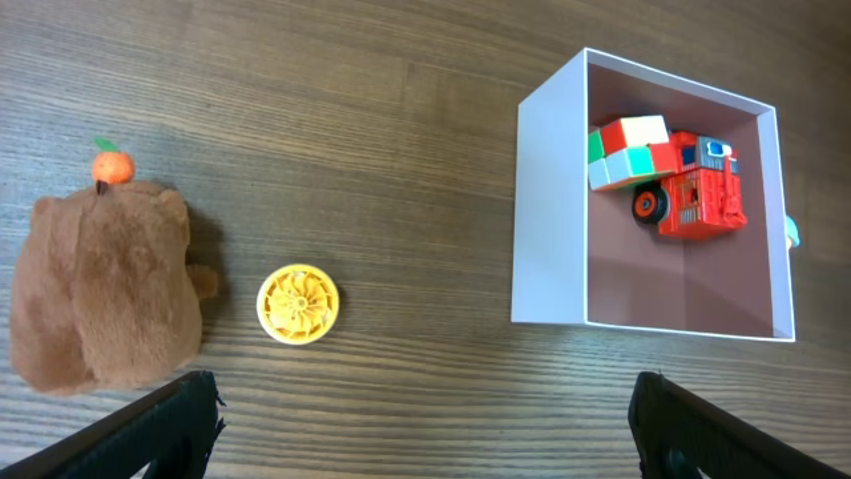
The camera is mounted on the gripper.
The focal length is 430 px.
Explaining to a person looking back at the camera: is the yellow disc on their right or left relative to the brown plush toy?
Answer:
left
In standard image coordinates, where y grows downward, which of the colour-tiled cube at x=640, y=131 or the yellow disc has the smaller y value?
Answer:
the colour-tiled cube
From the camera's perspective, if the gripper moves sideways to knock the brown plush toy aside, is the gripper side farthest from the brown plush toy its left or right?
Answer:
right
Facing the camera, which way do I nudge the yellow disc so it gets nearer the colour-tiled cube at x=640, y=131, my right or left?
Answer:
left
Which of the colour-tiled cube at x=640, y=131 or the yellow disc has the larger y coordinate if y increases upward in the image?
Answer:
the colour-tiled cube
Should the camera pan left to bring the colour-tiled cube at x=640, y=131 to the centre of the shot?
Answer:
no
